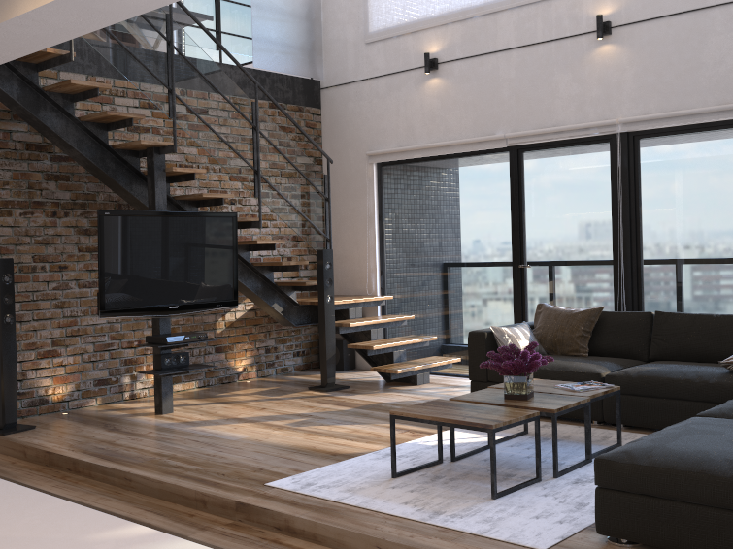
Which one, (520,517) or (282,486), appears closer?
(520,517)

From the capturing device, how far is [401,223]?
8284 mm

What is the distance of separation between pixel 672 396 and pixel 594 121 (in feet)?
8.28

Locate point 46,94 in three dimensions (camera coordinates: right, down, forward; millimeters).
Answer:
(-2260, -1272, 6126)

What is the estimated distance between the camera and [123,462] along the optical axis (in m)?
5.05

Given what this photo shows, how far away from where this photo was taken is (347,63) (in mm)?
8586

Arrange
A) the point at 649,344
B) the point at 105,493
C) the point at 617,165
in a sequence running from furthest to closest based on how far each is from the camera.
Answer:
the point at 617,165, the point at 649,344, the point at 105,493

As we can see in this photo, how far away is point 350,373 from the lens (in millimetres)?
8319

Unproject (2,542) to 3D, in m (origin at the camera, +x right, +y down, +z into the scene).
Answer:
(-0.61, 0.45, 1.48)

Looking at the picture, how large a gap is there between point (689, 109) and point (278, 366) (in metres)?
4.43

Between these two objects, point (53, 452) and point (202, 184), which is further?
point (202, 184)

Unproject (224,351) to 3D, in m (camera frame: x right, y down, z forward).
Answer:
(-1.30, 0.71, 7.94)

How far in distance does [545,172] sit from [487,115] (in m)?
0.74

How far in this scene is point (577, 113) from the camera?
689 cm

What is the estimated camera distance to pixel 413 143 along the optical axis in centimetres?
806

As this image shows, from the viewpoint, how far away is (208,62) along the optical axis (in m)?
6.62

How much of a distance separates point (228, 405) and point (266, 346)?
5.14 feet

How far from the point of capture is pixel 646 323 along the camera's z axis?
6.08 metres

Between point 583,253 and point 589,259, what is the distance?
8 cm

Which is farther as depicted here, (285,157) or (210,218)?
(285,157)

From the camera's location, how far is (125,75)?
20.0 feet

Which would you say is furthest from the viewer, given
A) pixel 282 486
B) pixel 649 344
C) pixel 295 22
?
pixel 295 22

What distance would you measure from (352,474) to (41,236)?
11.4 ft
